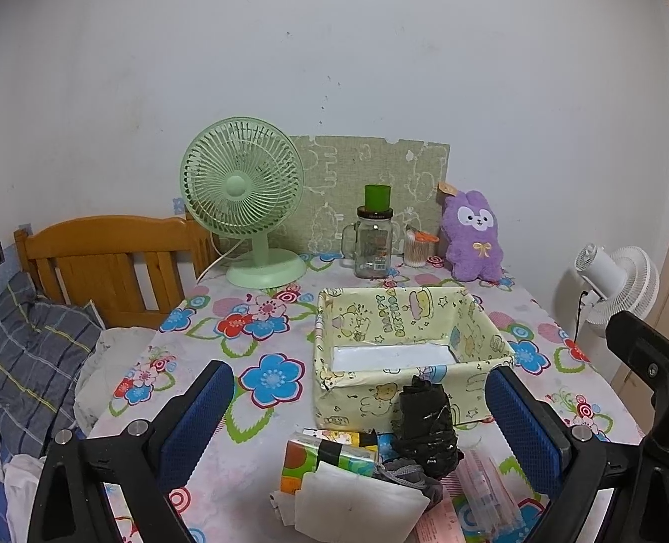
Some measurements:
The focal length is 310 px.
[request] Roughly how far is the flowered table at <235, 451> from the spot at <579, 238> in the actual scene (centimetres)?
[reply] 101
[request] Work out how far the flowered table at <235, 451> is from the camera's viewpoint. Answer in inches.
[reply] 11
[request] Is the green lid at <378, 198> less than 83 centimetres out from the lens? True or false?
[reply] true
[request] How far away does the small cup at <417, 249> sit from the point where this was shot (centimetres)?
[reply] 67
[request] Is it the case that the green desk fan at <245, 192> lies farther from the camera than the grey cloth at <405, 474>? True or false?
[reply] true
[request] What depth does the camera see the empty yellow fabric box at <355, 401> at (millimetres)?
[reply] 258
